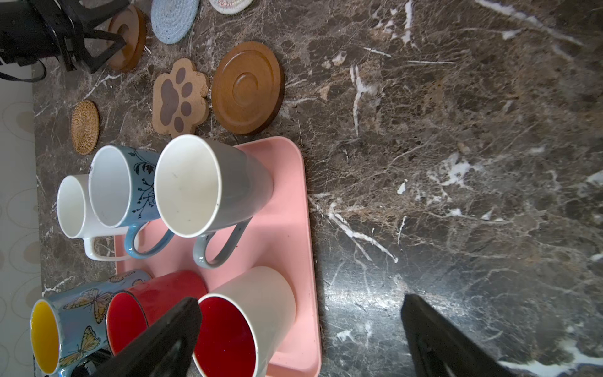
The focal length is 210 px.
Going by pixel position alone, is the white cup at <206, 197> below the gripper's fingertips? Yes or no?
No.
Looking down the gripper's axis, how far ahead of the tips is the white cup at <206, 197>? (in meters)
That'd be 0.140 m.
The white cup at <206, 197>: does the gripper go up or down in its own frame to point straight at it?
To aim directly at the white cup at <206, 197>, the end effector must shift, in its own frame, down.
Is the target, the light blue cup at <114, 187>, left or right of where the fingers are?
Easy: left.
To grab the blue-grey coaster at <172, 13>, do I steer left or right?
Looks like left.
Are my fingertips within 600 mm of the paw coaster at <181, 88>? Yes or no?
yes
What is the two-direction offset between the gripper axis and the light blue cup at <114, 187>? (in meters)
The sideways and vertical offset from the gripper's axis to the light blue cup at <114, 187> is 0.221 m to the left and 0.027 m down.
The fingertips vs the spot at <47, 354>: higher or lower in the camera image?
The fingertips are higher in the camera image.
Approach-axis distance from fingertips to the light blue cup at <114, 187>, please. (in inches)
6.6 in along the approach axis.
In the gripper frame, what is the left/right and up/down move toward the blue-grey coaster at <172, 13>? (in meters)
The gripper should go 0.195 m to the left and 0.165 m up.
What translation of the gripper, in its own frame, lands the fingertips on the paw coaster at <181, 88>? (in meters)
The hand-frame displacement from the fingertips to the paw coaster at <181, 88> is 0.179 m to the left, 0.068 m up and 0.292 m forward.
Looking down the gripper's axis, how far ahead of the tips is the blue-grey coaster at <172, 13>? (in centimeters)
Looks like 34.9 cm.
